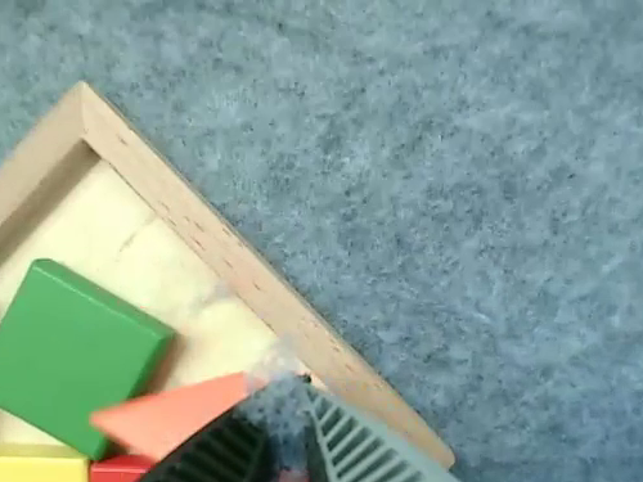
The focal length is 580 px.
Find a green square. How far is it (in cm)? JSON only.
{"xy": [72, 352], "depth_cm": 13.2}
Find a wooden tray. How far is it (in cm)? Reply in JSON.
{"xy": [84, 196], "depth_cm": 13.8}
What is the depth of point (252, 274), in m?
0.130
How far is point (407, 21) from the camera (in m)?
0.132
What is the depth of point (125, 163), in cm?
13.0
